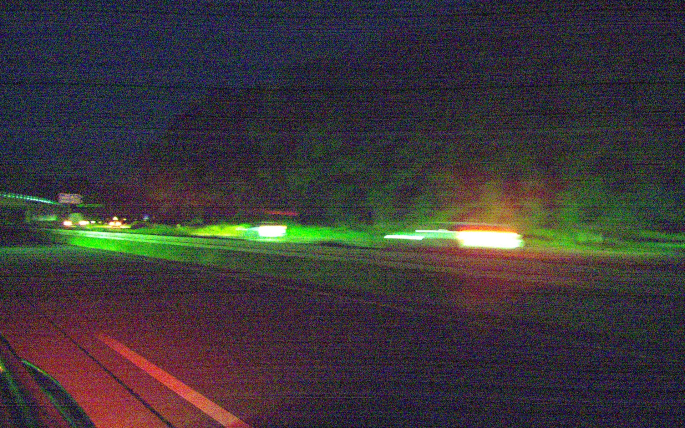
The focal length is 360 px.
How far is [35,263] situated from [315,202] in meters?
23.9

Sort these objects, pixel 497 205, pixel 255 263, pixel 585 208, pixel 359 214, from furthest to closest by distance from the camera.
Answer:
pixel 359 214 > pixel 497 205 > pixel 585 208 > pixel 255 263

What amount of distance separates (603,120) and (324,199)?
22011mm

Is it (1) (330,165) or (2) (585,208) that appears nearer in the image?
(2) (585,208)

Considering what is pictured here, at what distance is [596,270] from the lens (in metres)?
4.80

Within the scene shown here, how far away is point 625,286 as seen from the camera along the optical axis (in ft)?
15.1

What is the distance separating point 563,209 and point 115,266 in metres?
25.0

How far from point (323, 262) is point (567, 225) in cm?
1942

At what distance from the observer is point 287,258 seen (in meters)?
9.47

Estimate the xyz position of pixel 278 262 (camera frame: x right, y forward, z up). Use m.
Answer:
(-1.57, 9.53, -1.30)

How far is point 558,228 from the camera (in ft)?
72.3

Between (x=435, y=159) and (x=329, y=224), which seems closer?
(x=435, y=159)

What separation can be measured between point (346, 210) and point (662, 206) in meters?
21.0

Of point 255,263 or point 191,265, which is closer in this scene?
point 255,263

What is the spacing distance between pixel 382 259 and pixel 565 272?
10.1ft

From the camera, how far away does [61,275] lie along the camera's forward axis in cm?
934

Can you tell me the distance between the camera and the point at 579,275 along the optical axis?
196 inches

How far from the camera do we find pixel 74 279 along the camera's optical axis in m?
8.69

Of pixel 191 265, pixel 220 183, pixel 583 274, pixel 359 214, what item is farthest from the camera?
pixel 220 183

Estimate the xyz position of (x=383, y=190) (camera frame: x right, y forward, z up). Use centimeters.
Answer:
(402, 3065, 190)

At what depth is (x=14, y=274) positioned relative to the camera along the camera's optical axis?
9492 mm

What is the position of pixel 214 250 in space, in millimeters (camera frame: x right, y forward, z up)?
(-3946, 11407, -1176)

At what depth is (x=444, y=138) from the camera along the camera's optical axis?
27.8 metres
